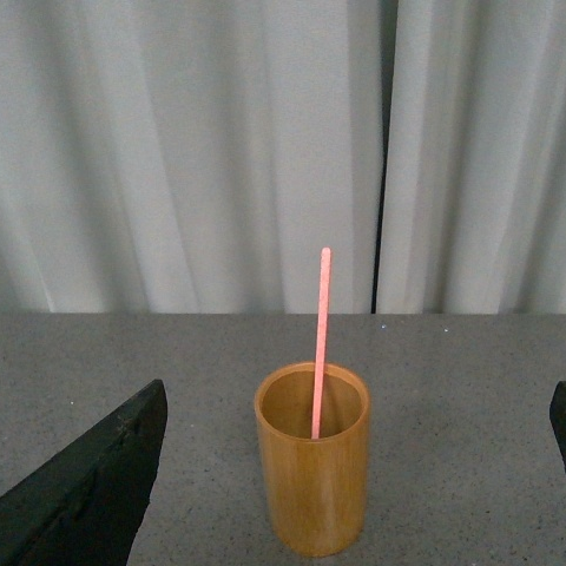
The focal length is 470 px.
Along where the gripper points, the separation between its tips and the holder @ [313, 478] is 12.7 centimeters.
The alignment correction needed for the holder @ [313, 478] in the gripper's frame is 0.7 centimeters to the left and 19.0 centimeters down.
